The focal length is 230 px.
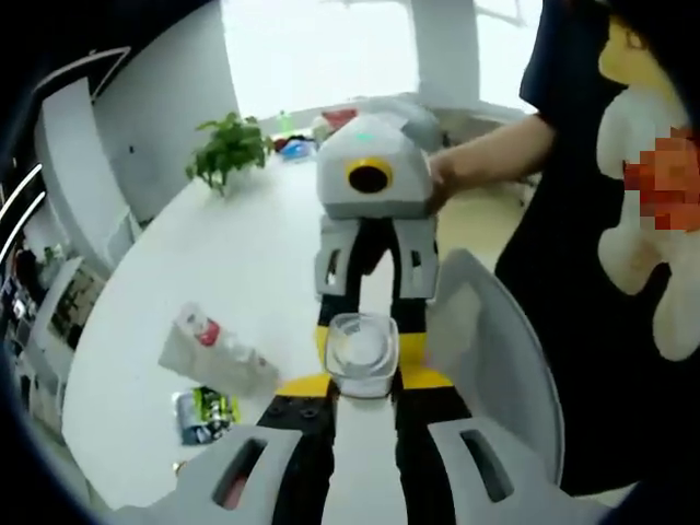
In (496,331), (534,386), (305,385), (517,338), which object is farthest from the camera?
(496,331)

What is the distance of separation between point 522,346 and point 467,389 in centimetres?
14.2

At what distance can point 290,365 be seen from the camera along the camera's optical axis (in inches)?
13.83

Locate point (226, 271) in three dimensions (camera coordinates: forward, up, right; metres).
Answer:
(0.533, -0.026, -0.329)

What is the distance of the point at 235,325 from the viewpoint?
1.369 ft

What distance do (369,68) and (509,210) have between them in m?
1.94

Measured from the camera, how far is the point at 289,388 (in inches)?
3.41

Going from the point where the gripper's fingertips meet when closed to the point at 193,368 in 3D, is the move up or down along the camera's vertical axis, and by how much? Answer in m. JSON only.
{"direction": "down", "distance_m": 0.080}

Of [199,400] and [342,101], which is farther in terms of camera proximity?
[342,101]

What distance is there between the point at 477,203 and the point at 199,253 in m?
2.31

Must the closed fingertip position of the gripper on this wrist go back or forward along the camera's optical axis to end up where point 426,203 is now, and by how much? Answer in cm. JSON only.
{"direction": "forward", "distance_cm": 2.0}

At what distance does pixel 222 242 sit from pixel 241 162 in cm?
35.9

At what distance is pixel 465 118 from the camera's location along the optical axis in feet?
5.50

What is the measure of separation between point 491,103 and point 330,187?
2.68 metres

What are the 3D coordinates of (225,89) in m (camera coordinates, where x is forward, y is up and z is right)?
(1.595, 1.752, -1.314)

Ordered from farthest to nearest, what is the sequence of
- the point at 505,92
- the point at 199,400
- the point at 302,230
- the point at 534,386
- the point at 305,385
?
the point at 505,92, the point at 302,230, the point at 199,400, the point at 534,386, the point at 305,385

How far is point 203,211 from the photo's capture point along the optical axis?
814mm

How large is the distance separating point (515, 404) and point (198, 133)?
300.6 cm

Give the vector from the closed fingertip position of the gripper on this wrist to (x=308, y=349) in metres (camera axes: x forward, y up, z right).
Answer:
(0.247, -0.099, -0.076)

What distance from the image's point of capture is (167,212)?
917mm

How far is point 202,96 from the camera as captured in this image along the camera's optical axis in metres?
1.58

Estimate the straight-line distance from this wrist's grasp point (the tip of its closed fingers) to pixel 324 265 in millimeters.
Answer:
67

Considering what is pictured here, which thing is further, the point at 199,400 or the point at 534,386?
the point at 199,400

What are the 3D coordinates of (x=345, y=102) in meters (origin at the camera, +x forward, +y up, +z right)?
(1.864, 1.536, -0.099)

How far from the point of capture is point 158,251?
0.66m

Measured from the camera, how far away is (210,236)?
26.22 inches

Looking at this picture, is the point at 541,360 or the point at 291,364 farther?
the point at 291,364
